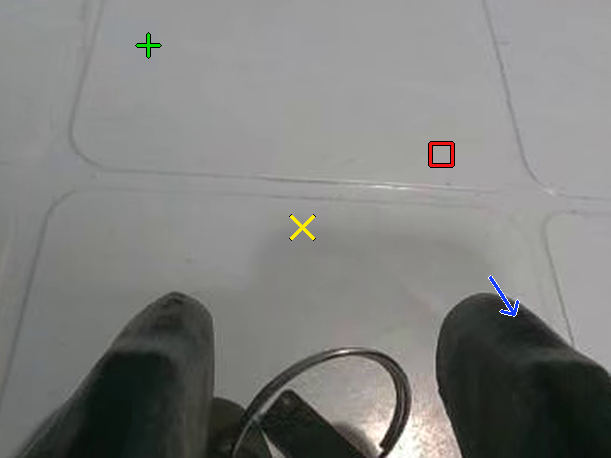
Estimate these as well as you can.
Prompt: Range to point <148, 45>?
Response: 0.164 m.

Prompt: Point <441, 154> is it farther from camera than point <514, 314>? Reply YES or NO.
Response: YES.

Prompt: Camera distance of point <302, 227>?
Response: 0.143 m.

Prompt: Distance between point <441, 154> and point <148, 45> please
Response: 0.074 m.

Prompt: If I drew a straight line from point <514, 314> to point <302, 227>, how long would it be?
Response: 0.057 m.

